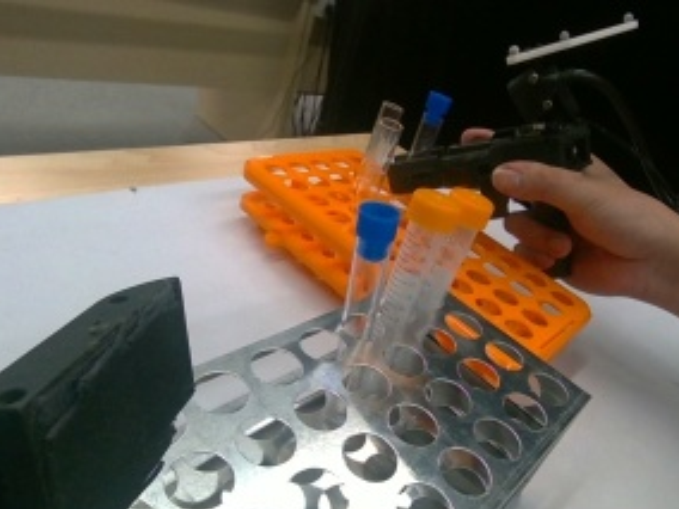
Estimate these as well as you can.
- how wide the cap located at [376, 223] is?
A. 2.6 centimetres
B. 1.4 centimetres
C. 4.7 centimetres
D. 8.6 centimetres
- B
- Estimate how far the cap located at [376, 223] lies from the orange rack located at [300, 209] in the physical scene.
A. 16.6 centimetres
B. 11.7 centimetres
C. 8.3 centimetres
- A
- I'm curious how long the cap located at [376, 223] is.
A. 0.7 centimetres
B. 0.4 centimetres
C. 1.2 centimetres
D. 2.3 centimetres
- D
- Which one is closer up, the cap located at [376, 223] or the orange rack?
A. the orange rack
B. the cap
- B
